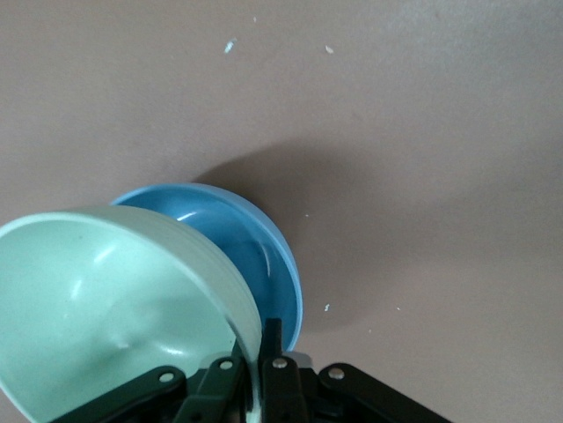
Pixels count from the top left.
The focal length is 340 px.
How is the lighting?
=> The lighting is dim and uneven, with a soft dark shadow on the surface.
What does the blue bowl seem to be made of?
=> It seems to be made of smooth, glossy plastic.
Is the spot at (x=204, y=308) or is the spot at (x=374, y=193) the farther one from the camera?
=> The spot at (x=374, y=193)
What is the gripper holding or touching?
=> The rim of a mint green bowl
